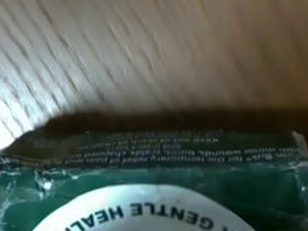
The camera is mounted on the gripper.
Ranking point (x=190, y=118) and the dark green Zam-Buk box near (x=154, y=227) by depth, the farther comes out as point (x=190, y=118).
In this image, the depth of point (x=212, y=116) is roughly 9.2 cm.
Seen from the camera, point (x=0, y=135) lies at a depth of 10.2 cm.
